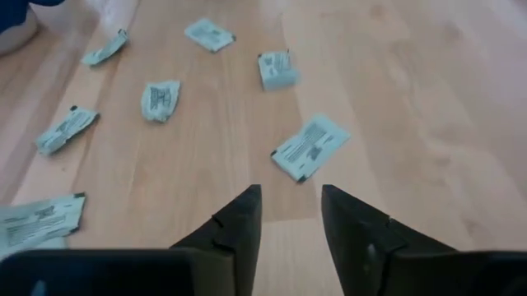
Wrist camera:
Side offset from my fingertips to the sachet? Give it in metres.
0.026 to the right
